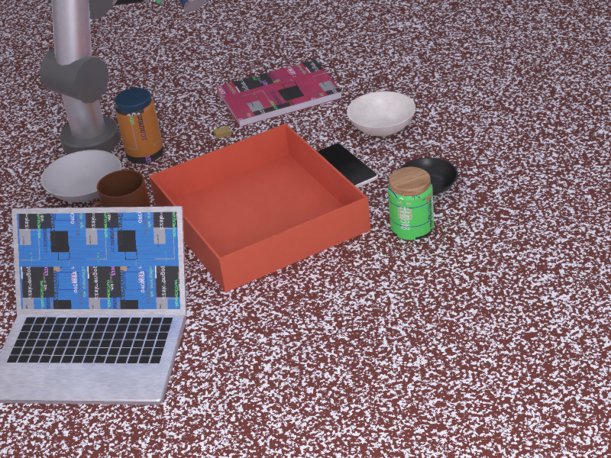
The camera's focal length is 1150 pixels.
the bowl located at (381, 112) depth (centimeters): 243
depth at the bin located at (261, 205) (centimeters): 222
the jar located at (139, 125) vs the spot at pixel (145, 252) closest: spot at pixel (145, 252)
